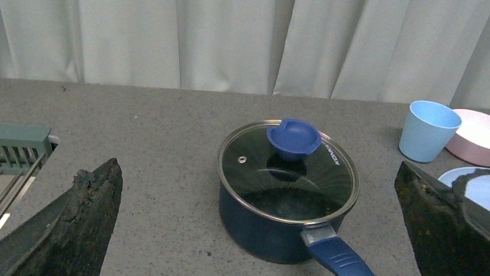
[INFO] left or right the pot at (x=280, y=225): Right.
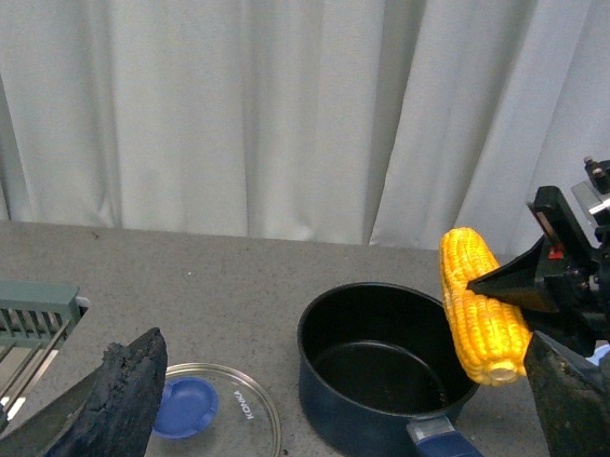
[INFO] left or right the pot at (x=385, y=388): Right.
